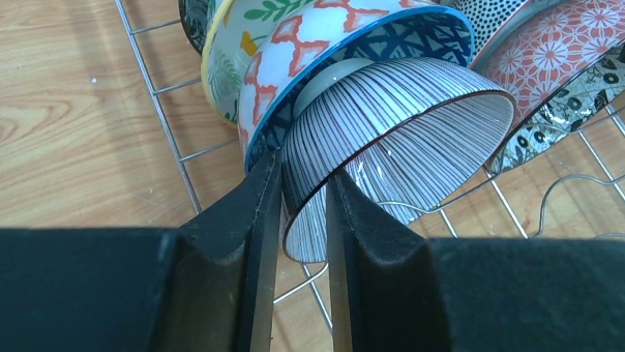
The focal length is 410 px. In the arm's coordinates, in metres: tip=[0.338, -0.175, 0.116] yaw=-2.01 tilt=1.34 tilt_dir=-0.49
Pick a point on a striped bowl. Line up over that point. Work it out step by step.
Striped bowl: pixel (396, 122)
Going straight down, the gripper lands at: (305, 166)
Offset right in the picture ≈ 0.021 m
Offset up in the picture ≈ 0.004 m
Picture right, in the arm's axes = (cos(yaw), sin(yaw)) = (cos(-2.01), sin(-2.01)) = (-0.425, -0.905)
Picture up, in the arm's axes = (-sin(yaw), cos(yaw)) = (0.905, -0.425)
Move = offset right × picture right + offset up × picture up = 0.021 × (-0.425, -0.905) + 0.004 × (0.905, -0.425) = (-0.005, -0.021) m
Goal = tip + move = (0.338, -0.175) + (-0.005, -0.021) = (0.333, -0.196) m
Length of the move = √((-0.005)² + (-0.021)²) = 0.022 m
Lined up already (within 0.02 m)? 0.022 ≥ 0.02, so no
